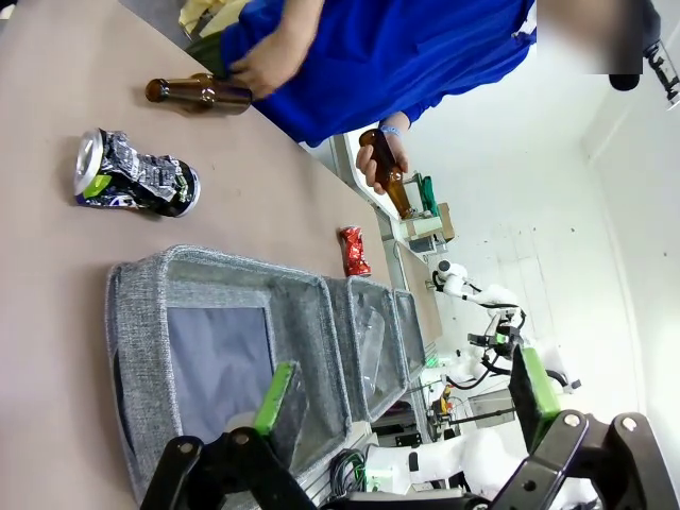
**Question:** Can you estimate how far the black can at column 133, row 175 is from the red can at column 353, row 252? Roughly is fine. Reply in plain English.
**Answer:** Around 62 cm, point to point.

**Question:** Point column 282, row 243 from point column 643, row 339, distance? Roughly is fine. Reply in plain English.
**Answer:** My estimate is 358 cm.

**Question:** At what distance from the camera does the red can at column 353, row 252 appear? Roughly is fine. Reply in plain English.
**Answer:** Its depth is about 88 cm.

**Question:** Tell me which of point column 517, row 201 and the black can at column 133, row 175 sits nearer to the lens. Reply in plain English.
**Answer:** Looks like the black can at column 133, row 175.

**Question:** How much distance separates the camera from point column 643, row 339? Roughly is fine. Reply in plain English.
**Answer:** The depth is 267 cm.

**Question:** Which is nearer to us in this shot, point column 151, row 31 or point column 355, row 394? Reply in plain English.
**Answer:** Point column 151, row 31 is the nearer one.

**Question:** Quick one: depth of point column 558, row 258? Roughly is fine. Reply in plain English.
**Answer:** Depth: 323 cm.

**Question:** How far is it from point column 151, row 31 over to point column 558, row 258? Roughly is fine. Reply in plain English.
**Answer:** Around 366 cm.

